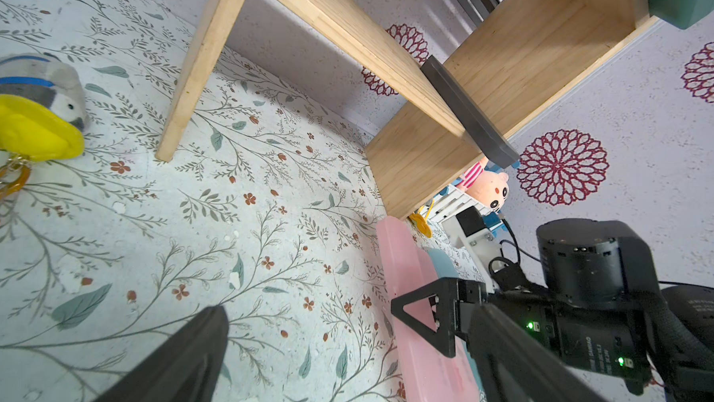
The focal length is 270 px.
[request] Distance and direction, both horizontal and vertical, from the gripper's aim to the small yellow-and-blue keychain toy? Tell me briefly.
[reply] It needs 0.243 m left and 0.043 m up.
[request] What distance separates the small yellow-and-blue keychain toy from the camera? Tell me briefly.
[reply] 0.204 m from the camera.
